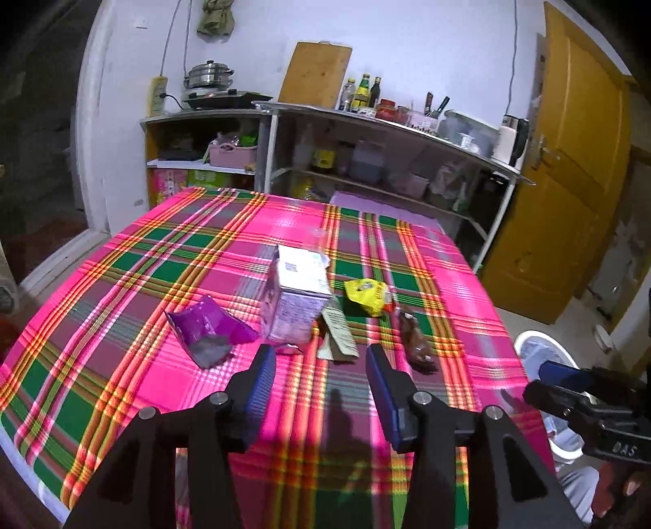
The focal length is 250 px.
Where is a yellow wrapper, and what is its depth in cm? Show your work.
Position in the image: (371, 294)
Opposite edges: (348, 297), (391, 297)
Span in pixels = 391 - 348 = 43 px
Actual span ≈ 4.4 cm
Depth = focal length · actual span / span in pixels = 250 · 4.4 / 43 = 25.6 cm
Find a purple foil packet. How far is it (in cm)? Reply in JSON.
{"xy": [206, 331], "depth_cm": 16.3}
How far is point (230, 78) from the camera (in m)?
1.043
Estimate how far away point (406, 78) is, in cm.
92.1
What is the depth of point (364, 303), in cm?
23.6
